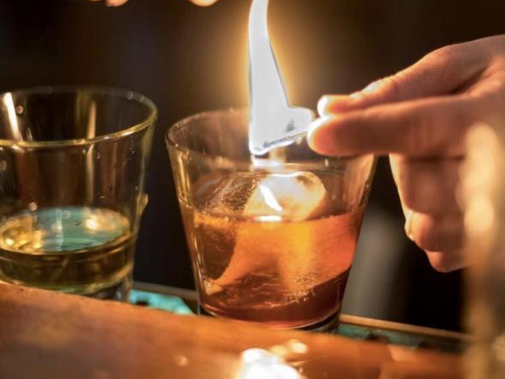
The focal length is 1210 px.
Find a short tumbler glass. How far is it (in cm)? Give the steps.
Location: (267, 223)
Endpoints: (191, 118), (337, 321)
Span in pixels = √((337 − 191)² + (321 − 118)²) = 250 px
True span ≈ 10.4 cm
Depth = focal length × true span / span in pixels = 1210 × 10.4 / 250 = 50.3 cm
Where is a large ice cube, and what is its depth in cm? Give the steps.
Location: (269, 195)
Endpoints: (208, 197), (325, 194)
Span in pixels = √((325 − 208)² + (197 − 194)²) = 117 px
True span ≈ 4.8 cm
Depth = focal length × true span / span in pixels = 1210 × 4.8 / 117 = 49.6 cm
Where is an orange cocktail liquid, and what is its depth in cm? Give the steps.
Location: (273, 262)
Endpoints: (192, 260), (350, 264)
Span in pixels = √((350 − 192)² + (264 − 260)²) = 158 px
True span ≈ 6.6 cm
Depth = focal length × true span / span in pixels = 1210 × 6.6 / 158 = 50.5 cm
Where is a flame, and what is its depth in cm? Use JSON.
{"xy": [267, 72], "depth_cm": 55.1}
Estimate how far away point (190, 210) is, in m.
0.512
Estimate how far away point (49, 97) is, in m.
0.630
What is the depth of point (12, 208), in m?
0.555
